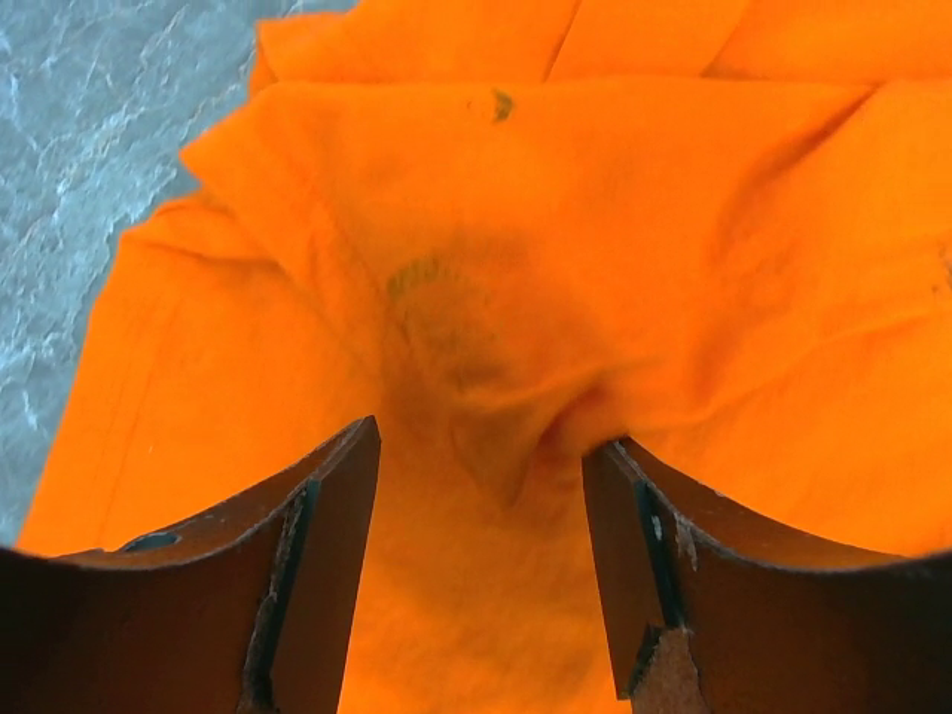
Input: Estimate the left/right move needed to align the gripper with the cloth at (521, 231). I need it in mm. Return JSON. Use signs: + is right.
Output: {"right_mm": 10}
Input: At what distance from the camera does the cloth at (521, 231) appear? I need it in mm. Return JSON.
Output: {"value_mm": 132}
